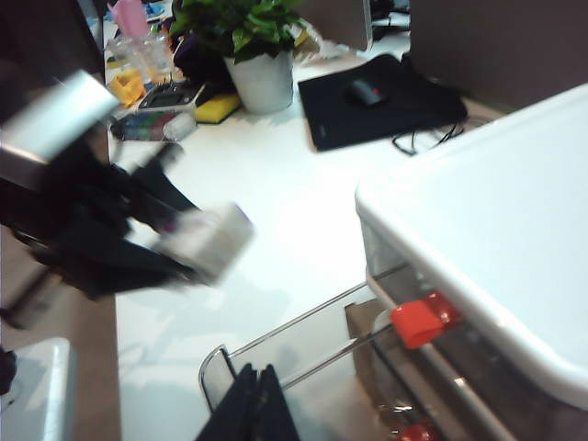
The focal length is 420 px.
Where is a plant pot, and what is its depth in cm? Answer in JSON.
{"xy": [262, 78], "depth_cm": 89.0}
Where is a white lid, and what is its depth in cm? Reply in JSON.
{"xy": [484, 211], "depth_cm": 16.7}
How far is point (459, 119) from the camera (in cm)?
73.9
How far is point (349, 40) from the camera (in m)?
1.18
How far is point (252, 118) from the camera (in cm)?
95.0
